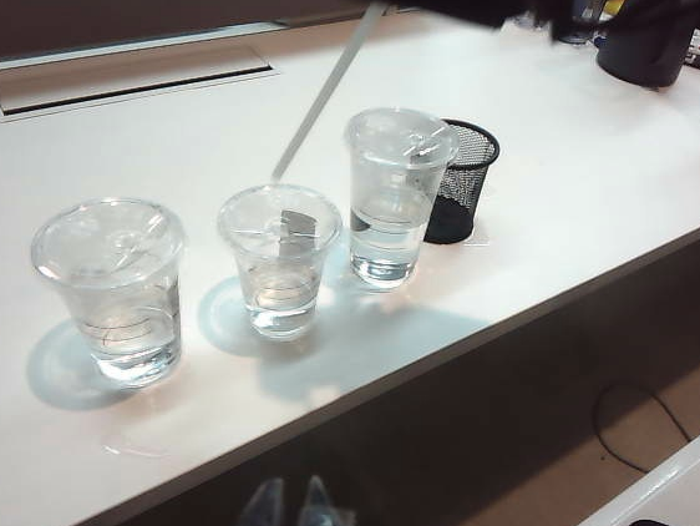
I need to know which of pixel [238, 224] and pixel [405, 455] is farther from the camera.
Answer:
pixel [405, 455]
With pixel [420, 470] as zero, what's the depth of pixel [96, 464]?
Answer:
-80.7 cm
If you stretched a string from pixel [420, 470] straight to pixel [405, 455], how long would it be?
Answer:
4.5 cm
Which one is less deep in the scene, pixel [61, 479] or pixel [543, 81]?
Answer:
pixel [61, 479]
